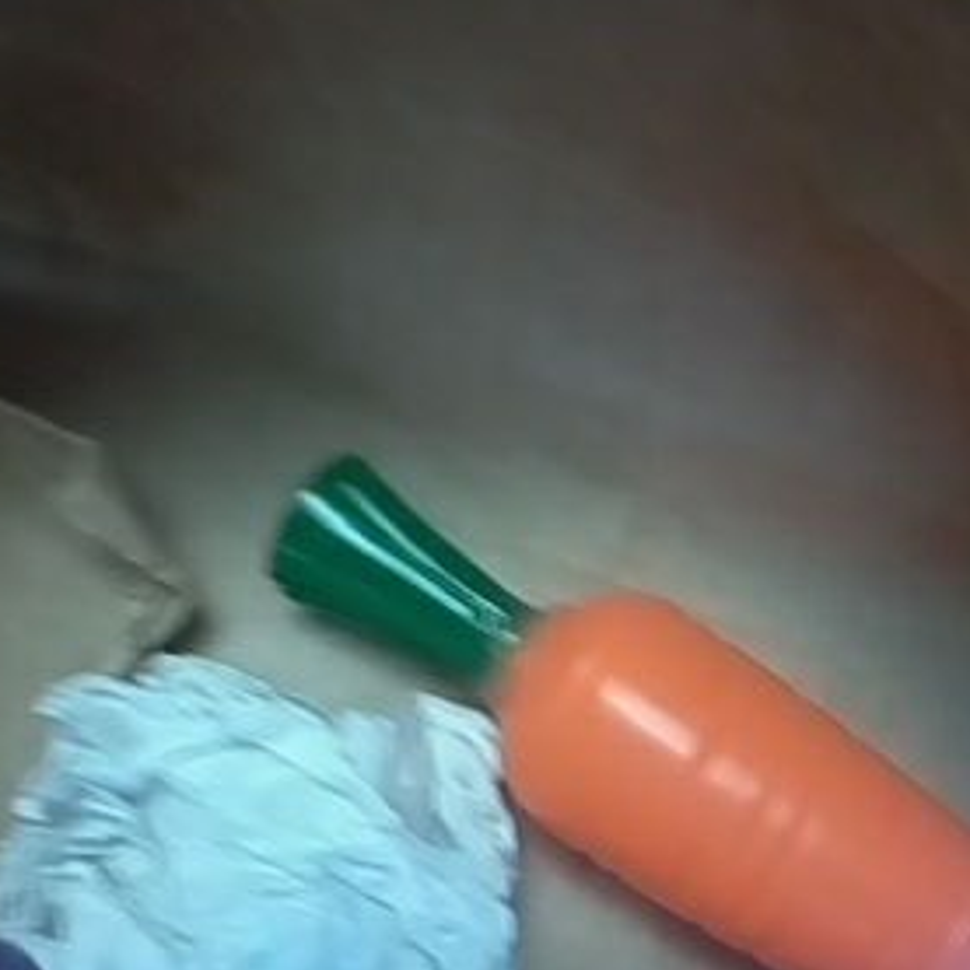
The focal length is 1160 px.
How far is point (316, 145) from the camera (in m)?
0.132
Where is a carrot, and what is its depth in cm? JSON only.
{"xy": [656, 744], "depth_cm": 12.0}
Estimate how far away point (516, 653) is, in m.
0.130
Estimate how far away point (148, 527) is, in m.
0.151
